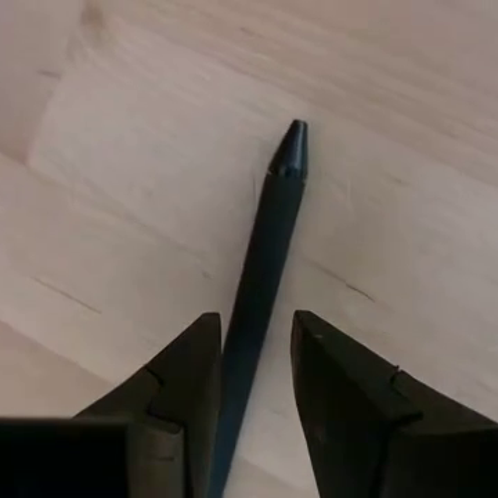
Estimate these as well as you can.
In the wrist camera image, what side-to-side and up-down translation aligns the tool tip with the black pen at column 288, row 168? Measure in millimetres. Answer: Shift 8 mm to the right and 37 mm up.
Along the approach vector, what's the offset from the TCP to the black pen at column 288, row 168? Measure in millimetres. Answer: Estimated 18 mm.
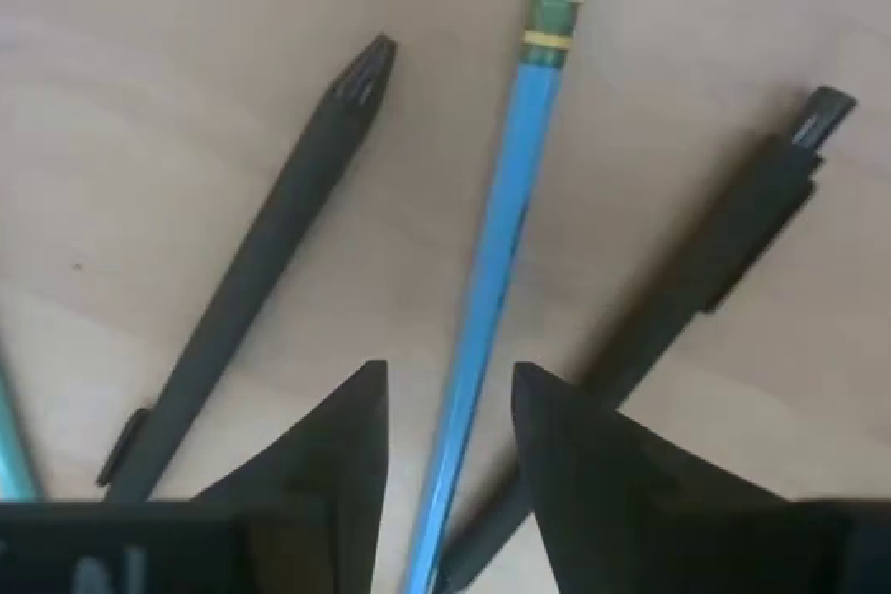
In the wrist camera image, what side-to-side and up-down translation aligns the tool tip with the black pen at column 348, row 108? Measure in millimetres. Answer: Shift 21 mm to the left and 53 mm up.
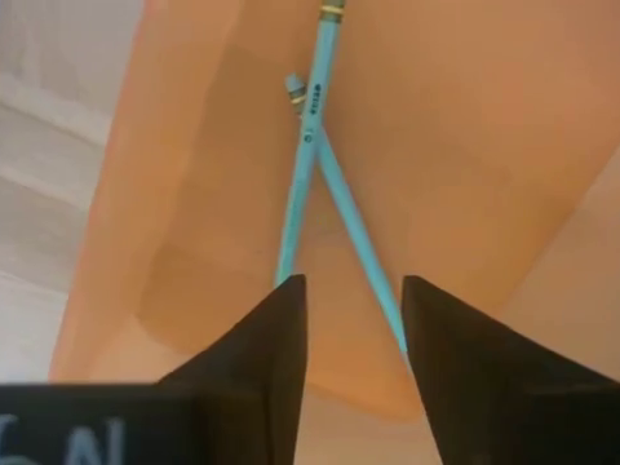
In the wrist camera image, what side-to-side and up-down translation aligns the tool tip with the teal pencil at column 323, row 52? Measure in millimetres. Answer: Shift 7 mm to the left and 63 mm up.
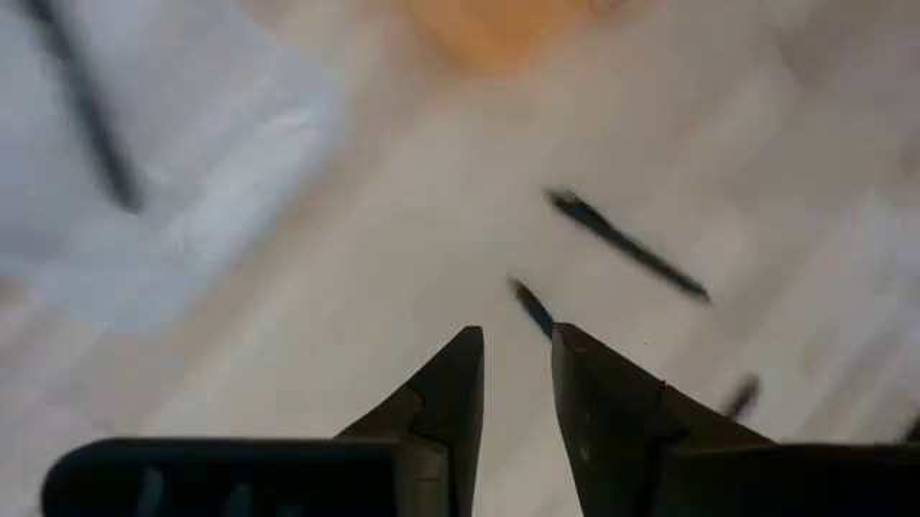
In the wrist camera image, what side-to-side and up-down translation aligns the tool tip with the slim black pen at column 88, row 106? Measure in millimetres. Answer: Shift 208 mm to the left and 50 mm up.
